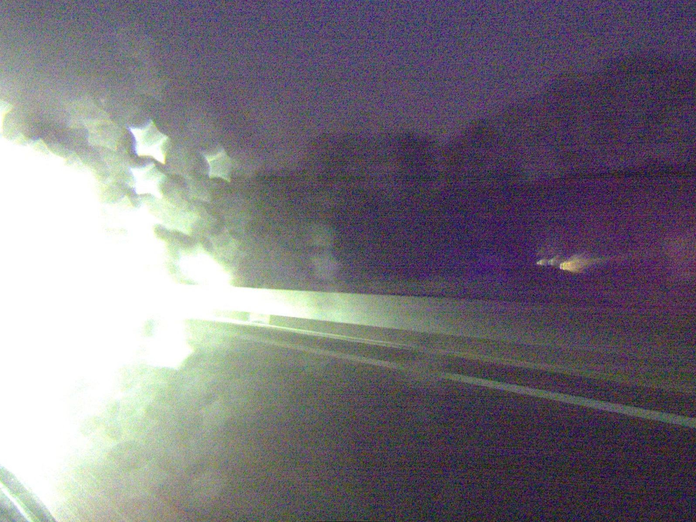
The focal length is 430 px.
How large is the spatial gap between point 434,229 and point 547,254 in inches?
406

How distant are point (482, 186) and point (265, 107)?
143 feet

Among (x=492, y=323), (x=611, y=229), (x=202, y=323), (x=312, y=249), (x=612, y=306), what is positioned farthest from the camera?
(x=312, y=249)

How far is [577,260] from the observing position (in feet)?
96.7

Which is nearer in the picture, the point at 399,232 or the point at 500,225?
the point at 500,225

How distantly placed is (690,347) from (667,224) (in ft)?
88.3

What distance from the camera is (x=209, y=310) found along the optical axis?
40.3ft

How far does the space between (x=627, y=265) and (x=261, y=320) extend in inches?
1037

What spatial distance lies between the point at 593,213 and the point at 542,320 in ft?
87.6

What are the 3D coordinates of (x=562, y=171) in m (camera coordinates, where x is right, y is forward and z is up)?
(19.95, 40.25, 8.08)

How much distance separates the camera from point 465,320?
7.02m

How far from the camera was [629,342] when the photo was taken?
5.47 meters

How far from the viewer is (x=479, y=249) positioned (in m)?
35.5

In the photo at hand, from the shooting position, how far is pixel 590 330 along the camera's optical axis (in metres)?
5.81

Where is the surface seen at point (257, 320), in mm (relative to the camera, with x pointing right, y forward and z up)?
(-2189, 10555, -1414)

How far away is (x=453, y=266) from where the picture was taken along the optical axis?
35877 millimetres

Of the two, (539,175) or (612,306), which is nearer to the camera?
(612,306)

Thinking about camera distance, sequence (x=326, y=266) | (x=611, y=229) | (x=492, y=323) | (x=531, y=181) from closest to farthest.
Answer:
(x=492, y=323)
(x=611, y=229)
(x=531, y=181)
(x=326, y=266)

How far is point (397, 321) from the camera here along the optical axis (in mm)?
7920

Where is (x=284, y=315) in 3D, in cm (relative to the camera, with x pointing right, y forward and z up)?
(-147, 1010, -124)

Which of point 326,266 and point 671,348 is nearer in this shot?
point 671,348

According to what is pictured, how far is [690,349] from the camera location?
503 cm

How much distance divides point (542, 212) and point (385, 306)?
26.9 m
